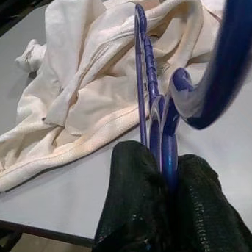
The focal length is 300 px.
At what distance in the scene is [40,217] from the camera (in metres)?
0.23

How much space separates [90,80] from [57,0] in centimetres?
9.4

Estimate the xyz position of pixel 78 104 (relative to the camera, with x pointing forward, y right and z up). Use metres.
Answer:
(0.284, -0.045, 0.020)

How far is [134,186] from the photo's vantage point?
6.9 centimetres

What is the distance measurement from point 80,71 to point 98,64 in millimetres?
20

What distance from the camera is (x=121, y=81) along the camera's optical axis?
285mm

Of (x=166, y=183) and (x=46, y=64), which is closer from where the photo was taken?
(x=166, y=183)

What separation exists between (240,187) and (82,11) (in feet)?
0.73

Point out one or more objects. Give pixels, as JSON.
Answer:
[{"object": "blue bar", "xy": [157, 128]}]

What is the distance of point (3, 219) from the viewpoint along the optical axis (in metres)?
0.25

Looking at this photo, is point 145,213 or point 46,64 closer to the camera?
point 145,213

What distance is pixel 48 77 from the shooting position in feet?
1.10

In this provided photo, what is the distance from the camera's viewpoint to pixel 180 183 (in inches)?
2.97

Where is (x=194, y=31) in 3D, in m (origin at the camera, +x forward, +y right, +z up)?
(0.259, 0.059, 0.081)

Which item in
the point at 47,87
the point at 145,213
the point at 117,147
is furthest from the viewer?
the point at 47,87

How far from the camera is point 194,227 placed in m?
0.06

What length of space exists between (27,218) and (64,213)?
0.04 metres

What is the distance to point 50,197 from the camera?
0.798 ft
